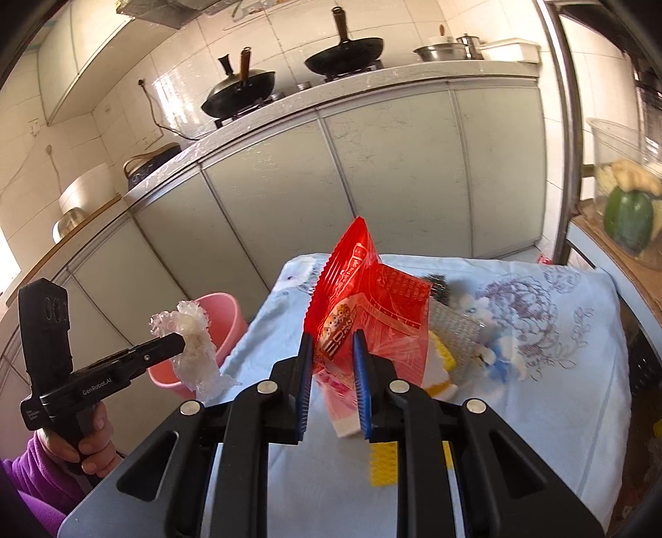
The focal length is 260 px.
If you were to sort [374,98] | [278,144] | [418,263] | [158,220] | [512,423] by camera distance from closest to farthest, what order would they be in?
[512,423], [418,263], [374,98], [278,144], [158,220]

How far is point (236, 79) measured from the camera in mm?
668

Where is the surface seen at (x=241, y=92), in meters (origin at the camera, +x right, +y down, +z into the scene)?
(-0.317, -0.635, 0.686)

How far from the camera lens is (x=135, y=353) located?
15.1 centimetres

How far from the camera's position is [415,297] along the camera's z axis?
152 mm

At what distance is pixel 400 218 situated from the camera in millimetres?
801

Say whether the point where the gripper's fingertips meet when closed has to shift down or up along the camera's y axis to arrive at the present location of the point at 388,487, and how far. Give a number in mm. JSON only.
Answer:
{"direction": "down", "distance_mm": 151}

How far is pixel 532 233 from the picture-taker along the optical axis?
82.3 centimetres

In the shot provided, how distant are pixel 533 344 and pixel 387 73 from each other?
69.2 cm

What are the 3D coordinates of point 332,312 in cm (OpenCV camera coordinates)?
(0.0, 1.9, 12.4)

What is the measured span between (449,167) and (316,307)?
759 mm

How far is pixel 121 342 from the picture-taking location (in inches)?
23.24

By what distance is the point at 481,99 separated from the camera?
542 mm

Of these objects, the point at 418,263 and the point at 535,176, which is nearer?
the point at 418,263

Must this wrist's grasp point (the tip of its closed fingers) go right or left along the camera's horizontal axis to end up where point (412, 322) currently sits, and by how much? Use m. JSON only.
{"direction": "right", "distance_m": 0.047}

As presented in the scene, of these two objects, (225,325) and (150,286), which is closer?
(225,325)

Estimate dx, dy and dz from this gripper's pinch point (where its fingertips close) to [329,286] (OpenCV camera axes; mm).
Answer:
(-3, -30, 3)

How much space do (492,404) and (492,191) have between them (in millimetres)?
793

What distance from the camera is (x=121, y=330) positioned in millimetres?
606

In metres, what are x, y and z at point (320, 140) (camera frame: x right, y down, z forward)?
(-0.032, -0.374, 0.650)

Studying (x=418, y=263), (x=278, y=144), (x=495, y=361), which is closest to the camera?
(x=495, y=361)

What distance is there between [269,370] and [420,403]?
278mm

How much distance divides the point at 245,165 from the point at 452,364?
2.397ft

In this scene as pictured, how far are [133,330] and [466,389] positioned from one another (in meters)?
0.927

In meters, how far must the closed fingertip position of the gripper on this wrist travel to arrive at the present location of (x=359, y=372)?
0.043

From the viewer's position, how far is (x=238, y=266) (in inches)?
35.67
